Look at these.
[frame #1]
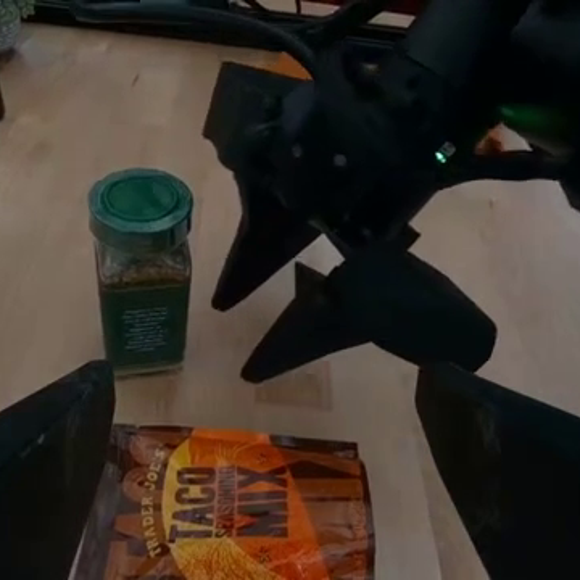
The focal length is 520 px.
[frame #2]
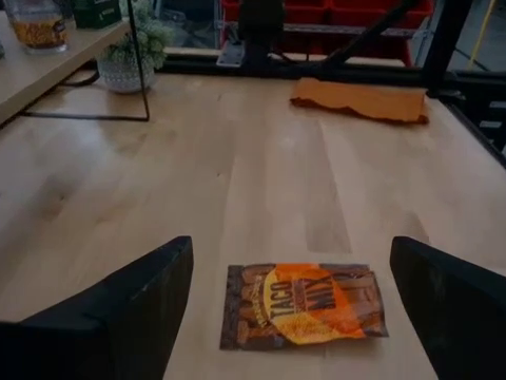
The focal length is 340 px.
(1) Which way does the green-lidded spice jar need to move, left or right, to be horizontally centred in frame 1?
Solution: right
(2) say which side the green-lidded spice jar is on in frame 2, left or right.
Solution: left
